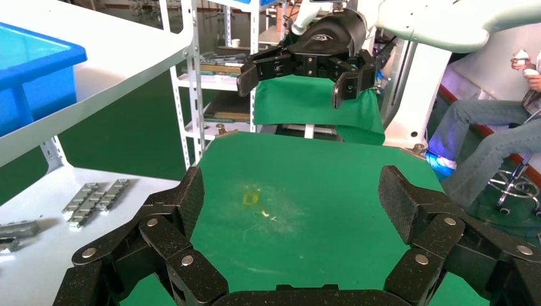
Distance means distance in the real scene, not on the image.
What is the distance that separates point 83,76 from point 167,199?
0.401m

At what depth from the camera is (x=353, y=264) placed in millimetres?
452

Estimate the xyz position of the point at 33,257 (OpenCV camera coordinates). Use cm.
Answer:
(-46.7, 20.0, 54.1)

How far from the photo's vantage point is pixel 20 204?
0.657 meters

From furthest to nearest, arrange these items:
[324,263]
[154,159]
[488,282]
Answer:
[154,159] → [324,263] → [488,282]

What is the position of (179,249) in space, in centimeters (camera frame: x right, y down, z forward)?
(-3.1, 3.1, 9.3)

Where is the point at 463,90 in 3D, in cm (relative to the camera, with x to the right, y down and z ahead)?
(193.1, -66.1, 276.3)

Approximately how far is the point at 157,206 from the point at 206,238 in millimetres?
385

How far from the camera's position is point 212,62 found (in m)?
1.550

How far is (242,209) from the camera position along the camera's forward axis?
21.35 inches

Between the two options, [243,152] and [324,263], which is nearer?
[324,263]

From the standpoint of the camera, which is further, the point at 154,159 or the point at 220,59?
the point at 154,159

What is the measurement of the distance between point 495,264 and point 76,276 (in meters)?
0.135

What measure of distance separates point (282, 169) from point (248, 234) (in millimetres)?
212

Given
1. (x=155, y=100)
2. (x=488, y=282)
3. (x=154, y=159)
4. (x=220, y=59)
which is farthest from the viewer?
(x=155, y=100)

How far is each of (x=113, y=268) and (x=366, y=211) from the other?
0.524 meters

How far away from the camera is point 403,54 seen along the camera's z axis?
1.502 metres

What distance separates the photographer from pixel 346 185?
622 millimetres

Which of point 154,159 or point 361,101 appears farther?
point 154,159

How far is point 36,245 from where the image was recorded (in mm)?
565

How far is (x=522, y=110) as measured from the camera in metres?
1.626

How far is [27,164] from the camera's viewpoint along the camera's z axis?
184.2 cm

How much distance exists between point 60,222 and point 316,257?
57.0cm
